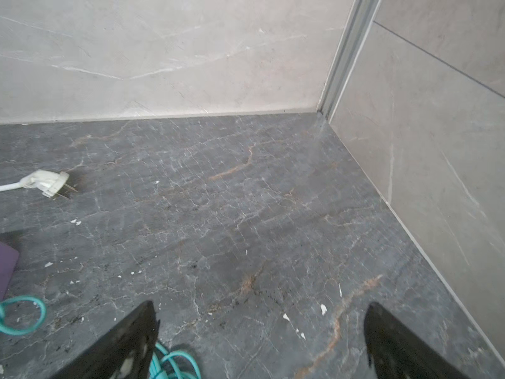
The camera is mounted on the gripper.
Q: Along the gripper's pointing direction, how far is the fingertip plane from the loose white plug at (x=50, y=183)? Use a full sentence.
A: The axial distance from the jaws to the loose white plug at (x=50, y=183) is 7.2 inches.
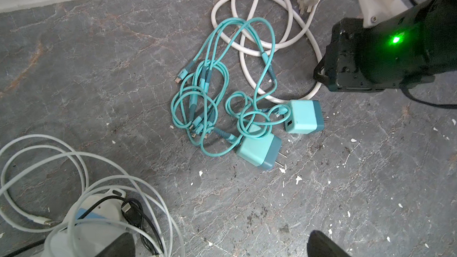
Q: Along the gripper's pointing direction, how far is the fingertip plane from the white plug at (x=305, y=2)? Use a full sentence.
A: The axial distance from the jaws to the white plug at (x=305, y=2) is 12.6 inches.
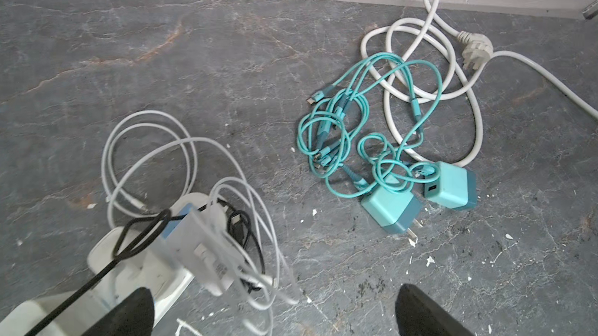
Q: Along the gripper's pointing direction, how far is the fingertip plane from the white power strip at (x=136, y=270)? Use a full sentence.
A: The axial distance from the jaws to the white power strip at (x=136, y=270) is 1.7 inches.
